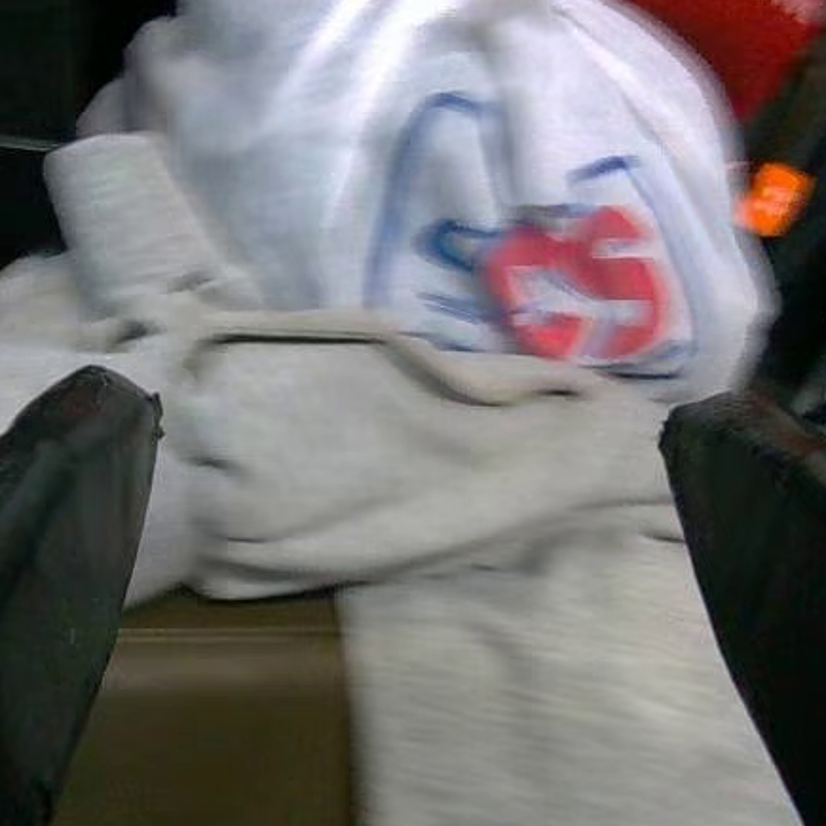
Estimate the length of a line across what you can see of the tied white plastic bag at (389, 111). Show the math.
Actual size: about 29.2 cm
Edge pixels: (131, 51), (730, 192)
Size in pixels = sqrt((730 - 131)^2 + (192 - 51)^2) = 615 px
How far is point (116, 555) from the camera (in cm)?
8.8
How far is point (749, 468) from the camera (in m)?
0.083
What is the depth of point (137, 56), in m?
0.361
